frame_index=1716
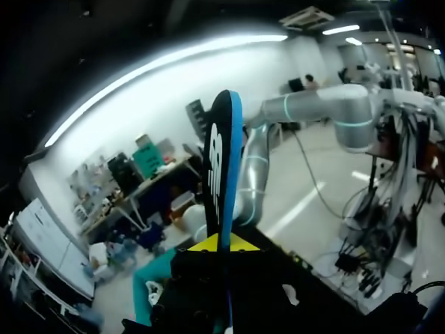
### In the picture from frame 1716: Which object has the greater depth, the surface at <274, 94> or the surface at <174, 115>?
The surface at <274, 94>

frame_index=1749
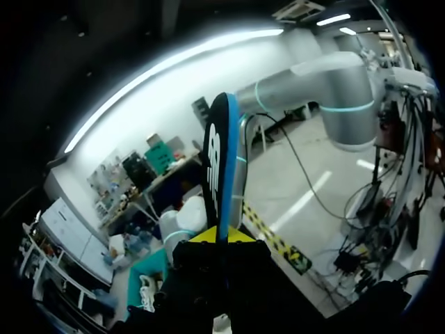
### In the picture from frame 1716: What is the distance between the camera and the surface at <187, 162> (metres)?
2.61 metres

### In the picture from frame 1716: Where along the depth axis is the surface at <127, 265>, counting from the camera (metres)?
1.76 metres

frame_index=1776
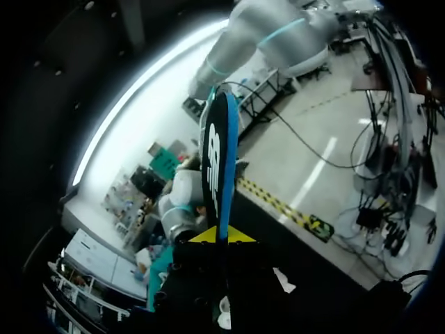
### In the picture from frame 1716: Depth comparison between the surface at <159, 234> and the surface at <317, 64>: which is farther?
The surface at <317, 64>

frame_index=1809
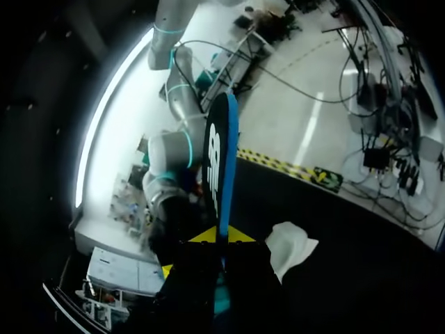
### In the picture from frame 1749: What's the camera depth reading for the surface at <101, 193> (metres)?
2.48 metres

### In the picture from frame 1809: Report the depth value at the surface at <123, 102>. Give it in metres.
2.19 metres

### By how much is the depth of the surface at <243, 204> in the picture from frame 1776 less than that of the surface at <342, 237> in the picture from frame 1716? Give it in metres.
0.18 metres

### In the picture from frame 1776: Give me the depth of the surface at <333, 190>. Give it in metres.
1.05 metres

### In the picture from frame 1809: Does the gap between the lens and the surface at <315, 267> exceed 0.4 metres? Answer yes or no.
No

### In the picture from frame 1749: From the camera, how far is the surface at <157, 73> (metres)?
2.29 metres

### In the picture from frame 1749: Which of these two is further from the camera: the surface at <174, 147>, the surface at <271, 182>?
The surface at <174, 147>

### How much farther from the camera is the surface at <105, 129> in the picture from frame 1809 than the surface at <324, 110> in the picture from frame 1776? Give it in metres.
0.42 metres

